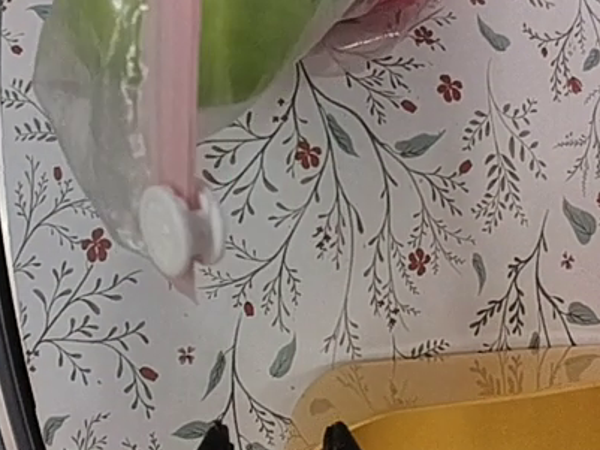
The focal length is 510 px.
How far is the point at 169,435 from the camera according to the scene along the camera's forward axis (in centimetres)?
27.8

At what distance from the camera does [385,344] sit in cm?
28.6

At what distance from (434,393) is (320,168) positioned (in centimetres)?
14.3

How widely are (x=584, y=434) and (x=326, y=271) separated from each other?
21.3 cm

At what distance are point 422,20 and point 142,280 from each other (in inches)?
8.96

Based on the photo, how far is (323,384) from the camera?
10.22 inches

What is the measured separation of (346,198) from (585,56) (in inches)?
7.72

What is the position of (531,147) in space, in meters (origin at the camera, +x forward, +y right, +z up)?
(0.294, 0.145, 0.046)

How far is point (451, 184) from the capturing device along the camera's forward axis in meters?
0.290

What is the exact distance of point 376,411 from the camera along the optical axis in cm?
17.4

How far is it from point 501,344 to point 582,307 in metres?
0.063

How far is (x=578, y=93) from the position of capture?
0.296m

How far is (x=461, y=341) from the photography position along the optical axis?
290 mm

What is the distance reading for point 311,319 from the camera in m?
0.284

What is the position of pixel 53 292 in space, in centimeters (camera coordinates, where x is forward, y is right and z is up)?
(27.3, -14.4, -4.2)

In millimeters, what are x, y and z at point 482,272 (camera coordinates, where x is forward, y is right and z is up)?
(291, 109, -30)

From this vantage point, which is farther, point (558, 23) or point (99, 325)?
point (558, 23)

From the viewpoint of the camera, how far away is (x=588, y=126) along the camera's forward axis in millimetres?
297
